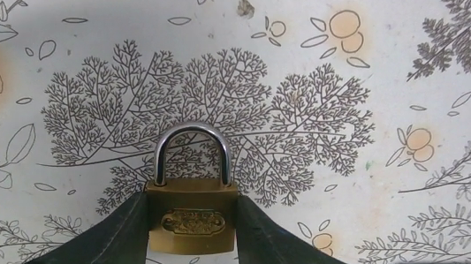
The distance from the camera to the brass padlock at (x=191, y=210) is 141 millimetres.
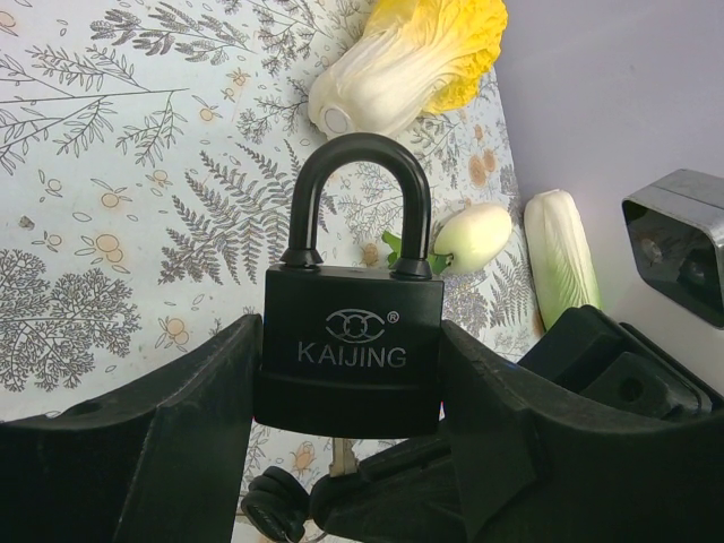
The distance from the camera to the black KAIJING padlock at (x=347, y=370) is 128 millimetres.
